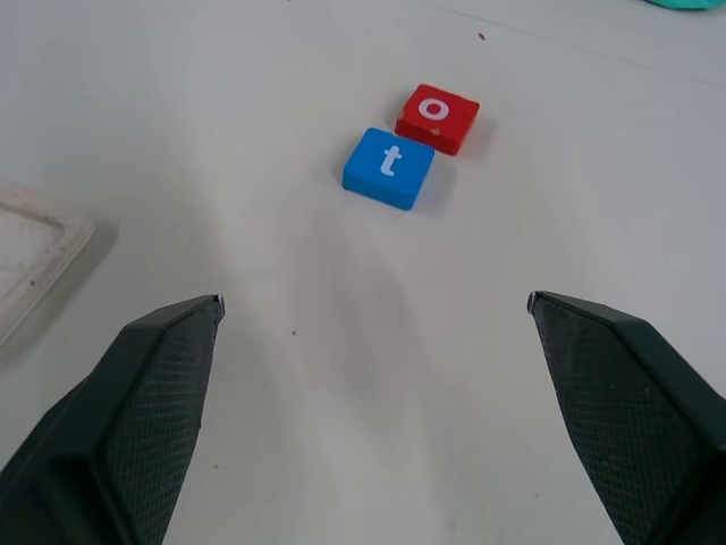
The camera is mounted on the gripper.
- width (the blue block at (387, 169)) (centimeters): 3.2
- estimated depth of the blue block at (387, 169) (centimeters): 18.8
